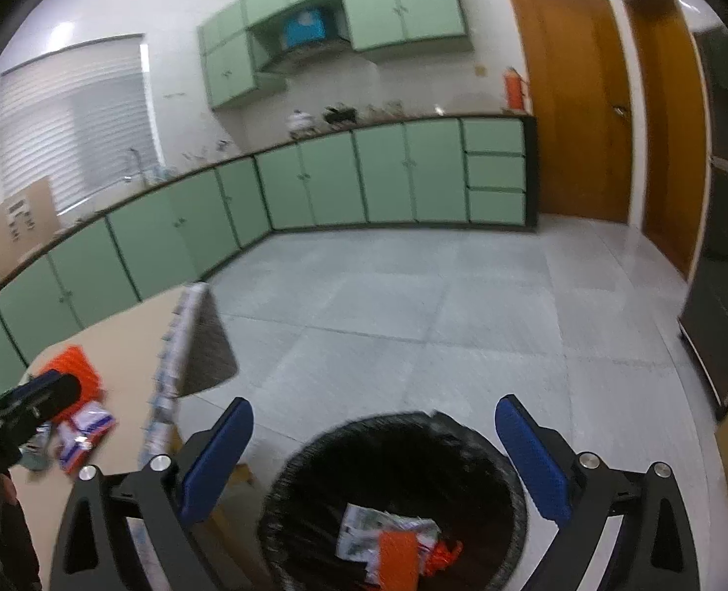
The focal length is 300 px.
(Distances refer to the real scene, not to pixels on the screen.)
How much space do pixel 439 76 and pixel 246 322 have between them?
224.1 centimetres

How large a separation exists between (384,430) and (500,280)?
111.1 cm

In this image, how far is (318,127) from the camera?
2.398 meters

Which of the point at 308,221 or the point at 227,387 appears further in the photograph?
the point at 308,221

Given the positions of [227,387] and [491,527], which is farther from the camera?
[227,387]

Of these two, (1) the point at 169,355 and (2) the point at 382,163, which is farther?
(2) the point at 382,163

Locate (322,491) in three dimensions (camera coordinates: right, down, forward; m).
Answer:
(-0.068, 0.306, 0.399)

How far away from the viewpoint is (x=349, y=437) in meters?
0.418

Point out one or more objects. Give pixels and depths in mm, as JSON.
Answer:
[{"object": "orange packet", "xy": [397, 562], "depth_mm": 343}, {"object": "black-lined trash bin", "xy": [295, 469], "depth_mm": 381}]

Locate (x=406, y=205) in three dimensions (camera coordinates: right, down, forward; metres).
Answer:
(0.291, -0.627, 2.021)

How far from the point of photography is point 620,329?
2.791ft

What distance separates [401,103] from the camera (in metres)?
1.754

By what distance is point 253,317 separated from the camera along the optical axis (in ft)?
4.589

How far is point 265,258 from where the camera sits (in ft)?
6.908

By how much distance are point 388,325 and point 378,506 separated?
768 millimetres

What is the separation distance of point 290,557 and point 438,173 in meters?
1.990

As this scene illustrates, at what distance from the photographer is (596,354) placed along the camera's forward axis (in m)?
0.790

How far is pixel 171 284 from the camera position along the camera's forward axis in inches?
67.38
